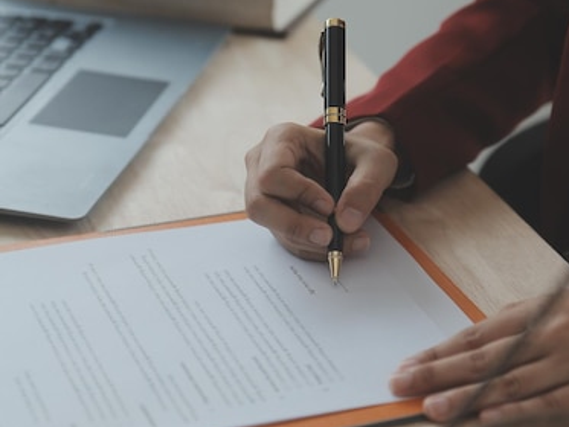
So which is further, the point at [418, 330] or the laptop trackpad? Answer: the laptop trackpad
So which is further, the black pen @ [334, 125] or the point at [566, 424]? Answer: the black pen @ [334, 125]
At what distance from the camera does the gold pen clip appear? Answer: 973 mm
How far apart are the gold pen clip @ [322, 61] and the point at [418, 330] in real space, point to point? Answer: 194 mm
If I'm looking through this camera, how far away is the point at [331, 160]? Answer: 939 mm
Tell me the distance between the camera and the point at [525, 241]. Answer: 928 mm
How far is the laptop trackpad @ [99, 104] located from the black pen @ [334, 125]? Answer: 175 mm
